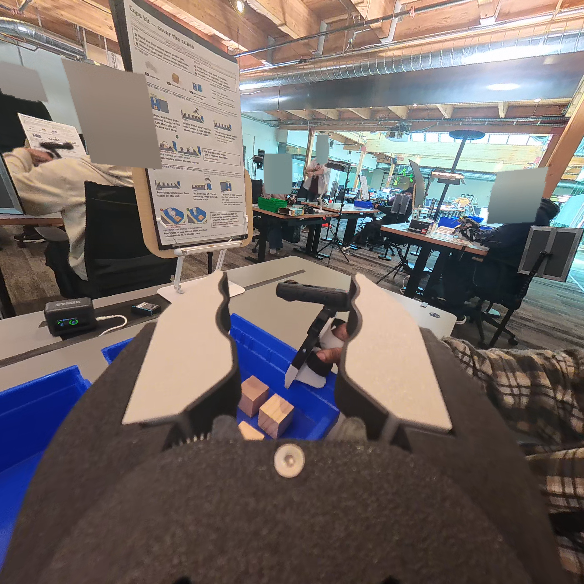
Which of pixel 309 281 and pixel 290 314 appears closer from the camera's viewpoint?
pixel 290 314

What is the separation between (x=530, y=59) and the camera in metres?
2.982

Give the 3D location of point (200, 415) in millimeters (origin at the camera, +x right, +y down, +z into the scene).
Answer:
(-24, 32, 64)

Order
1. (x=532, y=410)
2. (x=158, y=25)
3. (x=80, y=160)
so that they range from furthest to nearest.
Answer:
1. (x=80, y=160)
2. (x=158, y=25)
3. (x=532, y=410)

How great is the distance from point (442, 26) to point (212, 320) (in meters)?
5.121

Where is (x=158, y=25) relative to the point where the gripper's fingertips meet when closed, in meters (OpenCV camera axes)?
(-0.264, -0.519, 0.344)

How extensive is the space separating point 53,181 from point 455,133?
3.920 metres

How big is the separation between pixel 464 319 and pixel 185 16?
225.15 inches

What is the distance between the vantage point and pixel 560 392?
0.308 metres

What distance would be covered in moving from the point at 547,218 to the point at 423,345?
8.030ft

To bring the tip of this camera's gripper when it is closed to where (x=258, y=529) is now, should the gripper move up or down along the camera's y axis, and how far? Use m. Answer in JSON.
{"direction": "down", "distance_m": 0.049}

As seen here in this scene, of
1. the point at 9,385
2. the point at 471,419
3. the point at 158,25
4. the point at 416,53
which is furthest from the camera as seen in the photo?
the point at 416,53

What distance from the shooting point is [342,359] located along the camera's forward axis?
0.077 m

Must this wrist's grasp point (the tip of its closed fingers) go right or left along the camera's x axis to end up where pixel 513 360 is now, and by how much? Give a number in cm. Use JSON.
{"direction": "right", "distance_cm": 31.6}

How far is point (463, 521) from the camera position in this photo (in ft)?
0.137

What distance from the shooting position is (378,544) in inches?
1.56

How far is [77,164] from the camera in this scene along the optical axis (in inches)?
41.32

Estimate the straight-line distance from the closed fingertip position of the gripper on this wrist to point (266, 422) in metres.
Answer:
0.301

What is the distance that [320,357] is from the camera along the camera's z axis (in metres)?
0.363

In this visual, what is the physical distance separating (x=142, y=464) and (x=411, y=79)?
526.9cm

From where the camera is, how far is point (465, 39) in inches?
111.50

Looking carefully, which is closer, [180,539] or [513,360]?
[180,539]

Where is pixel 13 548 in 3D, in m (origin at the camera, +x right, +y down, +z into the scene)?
(-0.046, 0.043, 0.041)

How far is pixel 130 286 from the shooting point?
1403 millimetres

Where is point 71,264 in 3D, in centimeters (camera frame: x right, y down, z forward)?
(-109.3, -13.6, 121.4)

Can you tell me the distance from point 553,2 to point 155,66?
461.5cm

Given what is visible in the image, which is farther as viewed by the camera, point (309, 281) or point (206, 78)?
point (309, 281)
